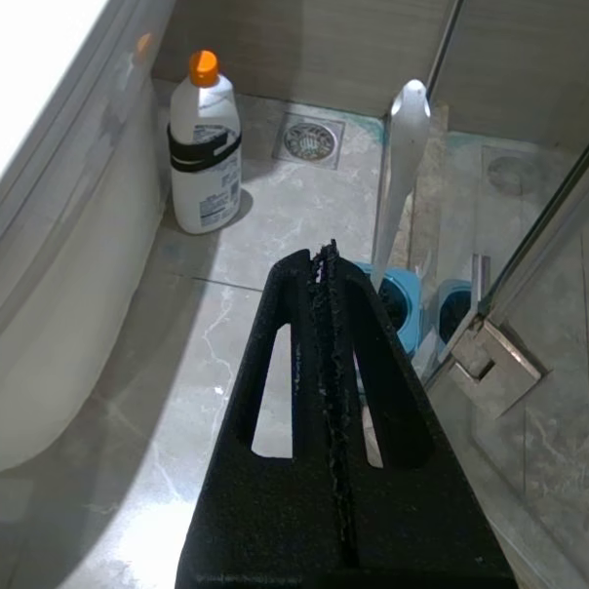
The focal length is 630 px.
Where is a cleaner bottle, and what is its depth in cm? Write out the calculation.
Location: (204, 152)
Endpoints: (168, 142), (241, 142)
Apparent size = 241 - 168 = 73 px
Real size: about 8.4 cm
Distance from the camera = focal length * real size / apparent size = 630 * 8.4 / 73 = 72.5 cm
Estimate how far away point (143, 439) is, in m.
0.704
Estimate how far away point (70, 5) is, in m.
0.435
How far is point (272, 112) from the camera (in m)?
0.958
